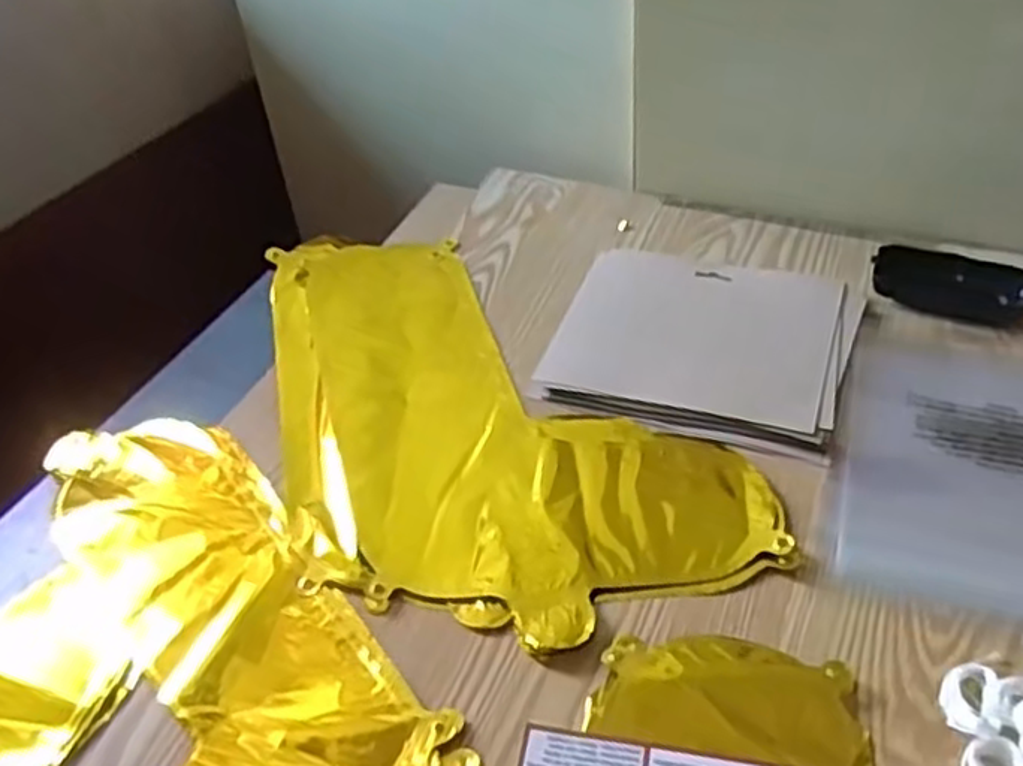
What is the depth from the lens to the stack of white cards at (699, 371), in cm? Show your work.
Edge pixels: (565, 314), (843, 378)
Actual span across the line of sight ≈ 20.6 cm
Span in the image = sqrt((843 - 565)^2 + (378 - 314)^2) = 285 px
Focal length ≈ 920 px
Distance = focal length * actual span / span in the image = 920 * 20.6 / 285 = 66.5 cm
